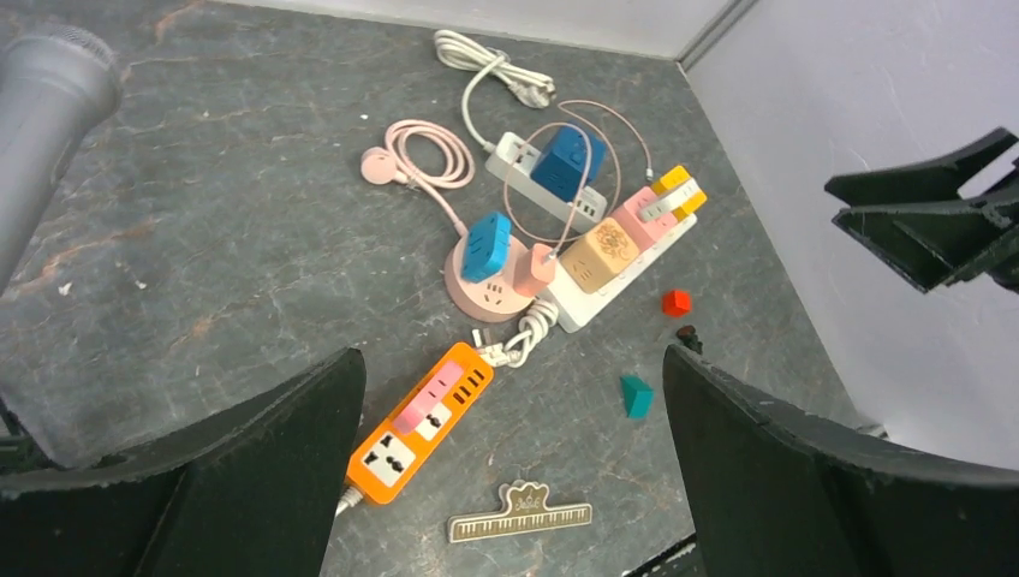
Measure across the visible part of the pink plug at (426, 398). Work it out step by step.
Physical size ≈ 7.5 cm
Opposite edges: (398, 430), (457, 366)
Apparent size = sqrt((457 - 398)^2 + (430 - 366)^2) = 87 px
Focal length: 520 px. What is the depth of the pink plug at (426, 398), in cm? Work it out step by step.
Distance = focal length * physical size / apparent size = 520 * 7.5 / 87 = 44.8 cm
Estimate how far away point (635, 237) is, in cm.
60.5
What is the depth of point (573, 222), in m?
0.67
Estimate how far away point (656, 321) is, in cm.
67.5
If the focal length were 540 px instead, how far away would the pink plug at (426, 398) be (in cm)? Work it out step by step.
Distance = focal length * physical size / apparent size = 540 * 7.5 / 87 = 46.6 cm
